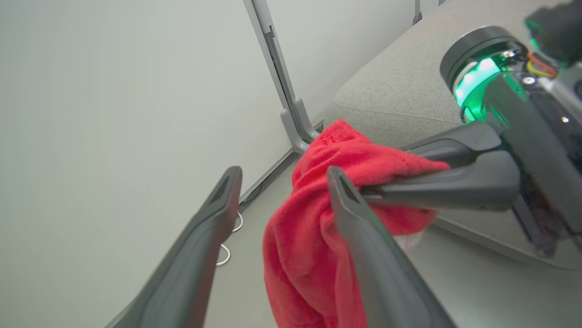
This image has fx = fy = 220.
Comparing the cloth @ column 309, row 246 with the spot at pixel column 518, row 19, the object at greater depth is the spot at pixel column 518, row 19.
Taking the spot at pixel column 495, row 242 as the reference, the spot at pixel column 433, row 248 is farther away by 13.6 centimetres.
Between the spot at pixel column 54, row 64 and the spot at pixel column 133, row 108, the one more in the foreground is the spot at pixel column 54, row 64.
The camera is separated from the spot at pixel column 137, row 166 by 53.3 centimetres.
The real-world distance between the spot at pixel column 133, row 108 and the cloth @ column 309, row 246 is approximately 55.5 centimetres.
